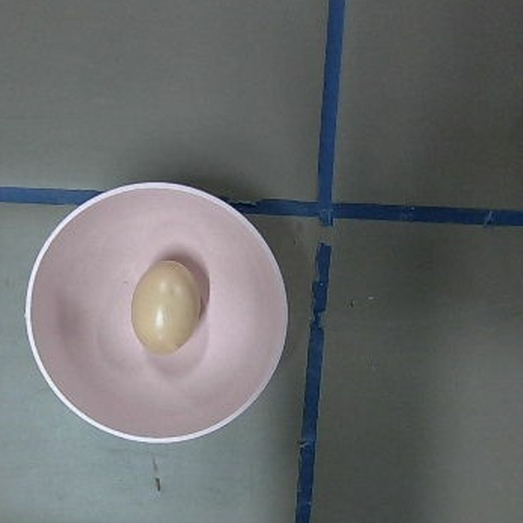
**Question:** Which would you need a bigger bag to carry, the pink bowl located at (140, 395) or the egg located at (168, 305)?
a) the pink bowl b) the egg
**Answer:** a) the pink bowl

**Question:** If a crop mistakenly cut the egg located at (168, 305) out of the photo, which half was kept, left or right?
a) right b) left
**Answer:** a) right

